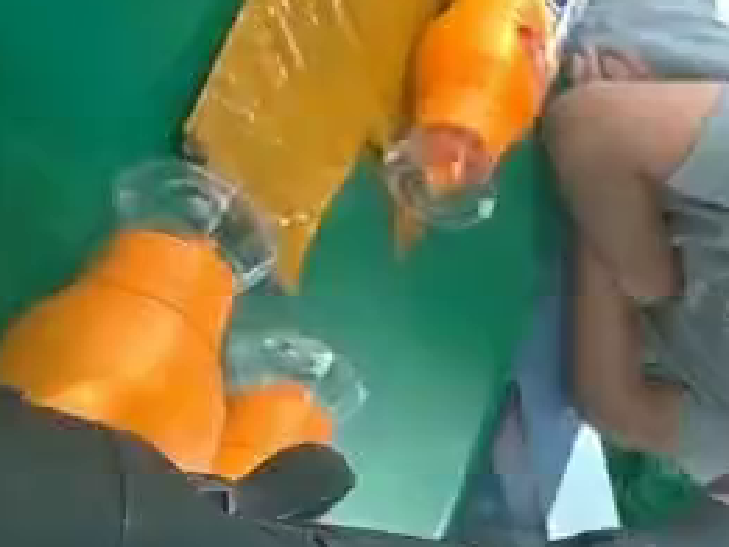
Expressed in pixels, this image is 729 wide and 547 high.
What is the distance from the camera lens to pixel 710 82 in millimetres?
881

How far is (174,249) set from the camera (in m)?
0.410

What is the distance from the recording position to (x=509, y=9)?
0.626 meters

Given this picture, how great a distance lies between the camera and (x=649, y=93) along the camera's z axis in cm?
86.7

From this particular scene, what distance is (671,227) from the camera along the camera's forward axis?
2.927 ft

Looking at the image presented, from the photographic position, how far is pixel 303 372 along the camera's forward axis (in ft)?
1.688
